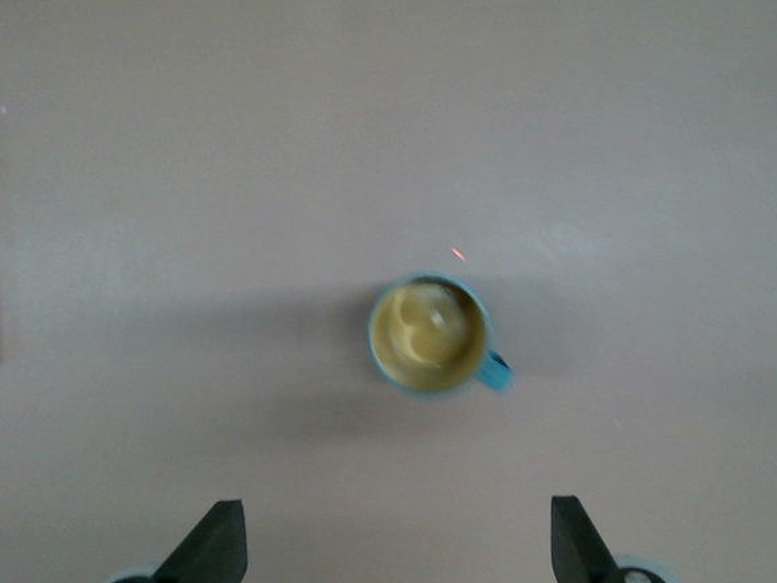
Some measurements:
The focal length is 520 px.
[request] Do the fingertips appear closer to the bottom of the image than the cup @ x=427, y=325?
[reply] yes
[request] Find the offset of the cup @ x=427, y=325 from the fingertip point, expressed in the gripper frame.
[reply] right by 0.9cm; up by 2.4cm; forward by 25.9cm
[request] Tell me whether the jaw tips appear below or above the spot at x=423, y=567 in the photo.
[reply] above
